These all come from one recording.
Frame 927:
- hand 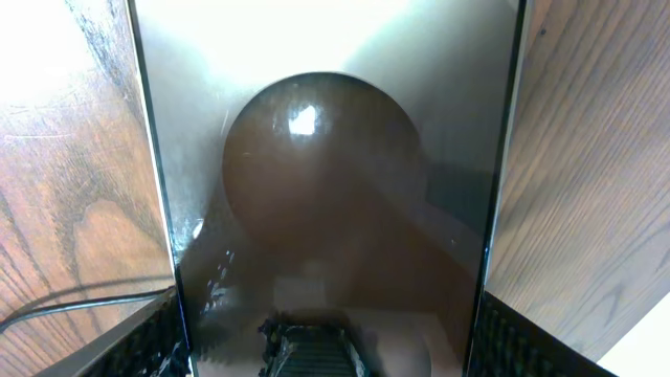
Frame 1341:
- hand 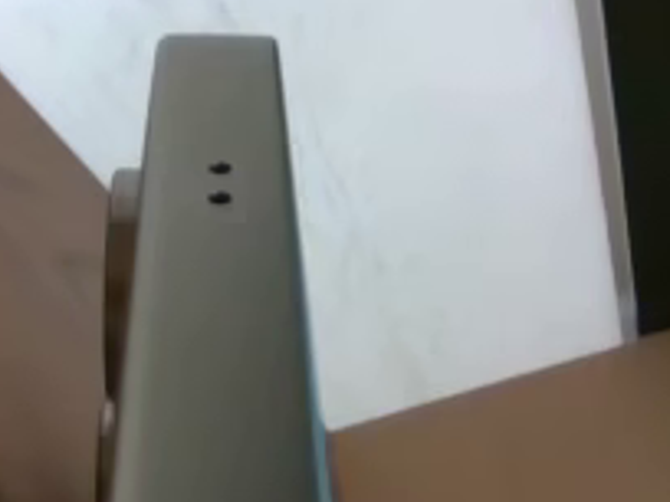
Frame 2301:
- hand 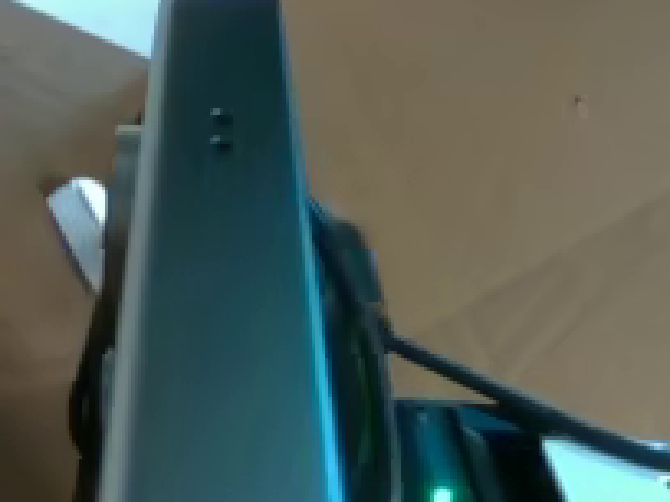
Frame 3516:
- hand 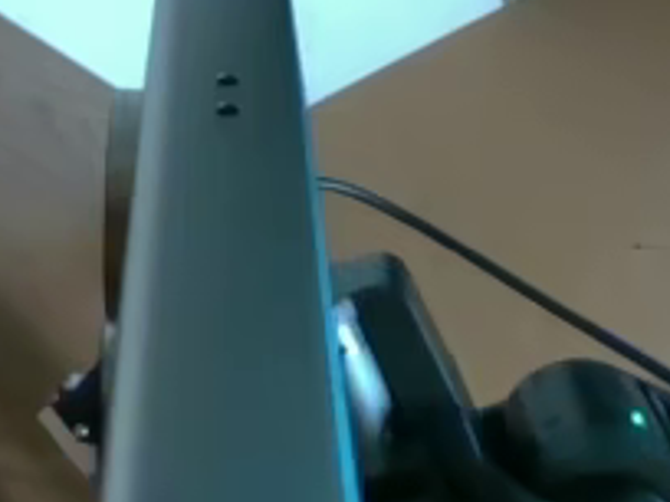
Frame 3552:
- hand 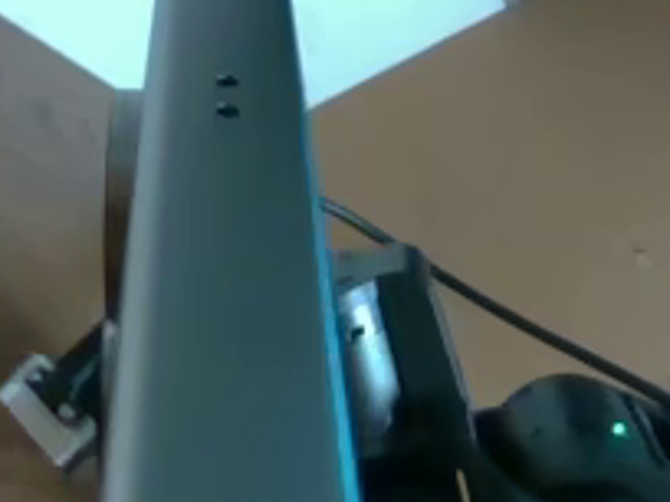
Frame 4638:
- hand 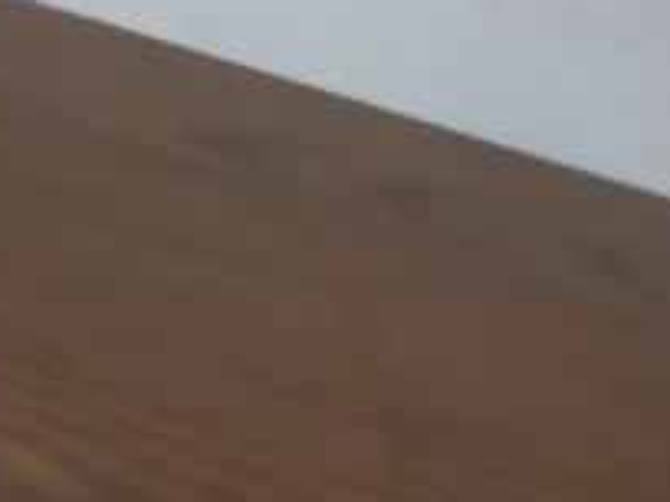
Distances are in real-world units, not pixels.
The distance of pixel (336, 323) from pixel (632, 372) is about 138 mm.
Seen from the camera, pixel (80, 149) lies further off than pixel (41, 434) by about 151 mm.
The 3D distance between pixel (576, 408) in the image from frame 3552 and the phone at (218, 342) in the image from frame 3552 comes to 310 mm.
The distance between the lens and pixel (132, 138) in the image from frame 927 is 165 mm.
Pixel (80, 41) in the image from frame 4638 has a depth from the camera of 576 mm.
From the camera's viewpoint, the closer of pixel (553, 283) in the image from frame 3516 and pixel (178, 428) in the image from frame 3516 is pixel (178, 428) in the image from frame 3516.
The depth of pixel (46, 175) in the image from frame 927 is 167 mm.
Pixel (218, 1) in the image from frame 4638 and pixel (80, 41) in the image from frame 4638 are 83 mm apart.
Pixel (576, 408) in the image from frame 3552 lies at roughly 376 mm from the camera.
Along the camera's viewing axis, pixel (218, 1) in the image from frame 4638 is 602 mm out.
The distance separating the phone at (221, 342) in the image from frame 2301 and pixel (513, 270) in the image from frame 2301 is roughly 992 mm.
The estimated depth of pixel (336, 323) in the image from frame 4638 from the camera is 436 mm.
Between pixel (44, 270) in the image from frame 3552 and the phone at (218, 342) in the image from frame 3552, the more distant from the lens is pixel (44, 270) in the image from frame 3552.
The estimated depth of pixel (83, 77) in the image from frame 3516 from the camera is 927 mm.
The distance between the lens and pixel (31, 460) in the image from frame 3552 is 554 mm.
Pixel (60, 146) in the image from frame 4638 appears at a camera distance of 479 mm.
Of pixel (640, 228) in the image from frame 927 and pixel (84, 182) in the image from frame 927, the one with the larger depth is pixel (640, 228) in the image from frame 927.
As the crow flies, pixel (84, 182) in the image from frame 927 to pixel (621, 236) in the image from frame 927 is 433 mm.
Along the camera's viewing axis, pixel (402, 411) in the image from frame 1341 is 1249 mm out.
